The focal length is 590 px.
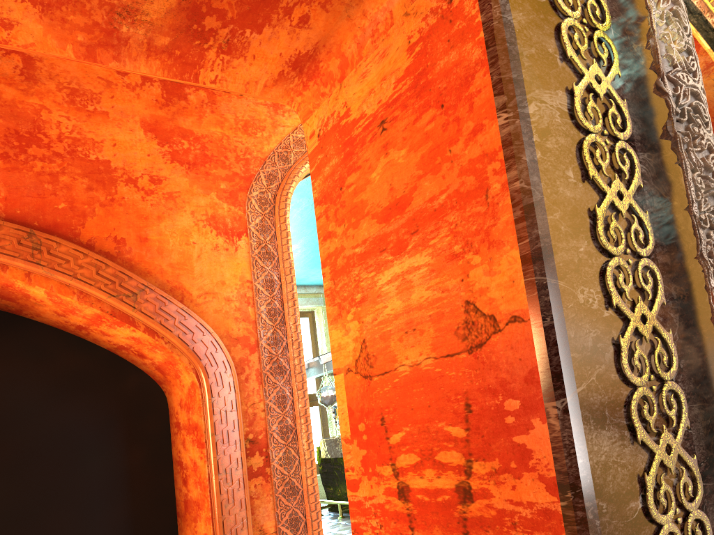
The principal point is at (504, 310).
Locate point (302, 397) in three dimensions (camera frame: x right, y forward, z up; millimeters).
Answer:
(-1362, 4134, -609)

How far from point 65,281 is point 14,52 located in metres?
1.41

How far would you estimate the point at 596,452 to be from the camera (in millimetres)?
1368

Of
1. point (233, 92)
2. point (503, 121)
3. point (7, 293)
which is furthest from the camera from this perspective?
point (7, 293)

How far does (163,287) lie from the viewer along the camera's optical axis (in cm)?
378

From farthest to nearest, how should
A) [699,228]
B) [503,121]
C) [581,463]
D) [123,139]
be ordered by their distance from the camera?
[123,139], [699,228], [503,121], [581,463]

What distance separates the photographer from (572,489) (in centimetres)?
132

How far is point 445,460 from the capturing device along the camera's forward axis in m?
1.66

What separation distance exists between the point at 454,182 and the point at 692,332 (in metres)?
0.81

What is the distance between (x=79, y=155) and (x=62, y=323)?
1111 mm

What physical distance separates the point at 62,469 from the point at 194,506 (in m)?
0.90

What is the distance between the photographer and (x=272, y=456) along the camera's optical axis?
3985 mm

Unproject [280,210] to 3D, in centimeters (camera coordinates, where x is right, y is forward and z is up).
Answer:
(-161, 433, 72)

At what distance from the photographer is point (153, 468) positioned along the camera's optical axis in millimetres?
4234

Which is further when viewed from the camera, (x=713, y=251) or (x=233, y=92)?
(x=233, y=92)

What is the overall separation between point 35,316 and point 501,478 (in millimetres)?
3904

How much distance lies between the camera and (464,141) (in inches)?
61.8

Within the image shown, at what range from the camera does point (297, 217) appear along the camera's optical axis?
848 cm

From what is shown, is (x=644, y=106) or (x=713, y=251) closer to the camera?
(x=713, y=251)

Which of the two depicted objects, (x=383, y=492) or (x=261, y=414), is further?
(x=261, y=414)

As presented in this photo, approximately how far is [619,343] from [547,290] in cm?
25

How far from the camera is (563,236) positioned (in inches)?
57.2

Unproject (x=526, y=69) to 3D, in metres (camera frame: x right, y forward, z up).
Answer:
(0.05, 1.49, 0.60)
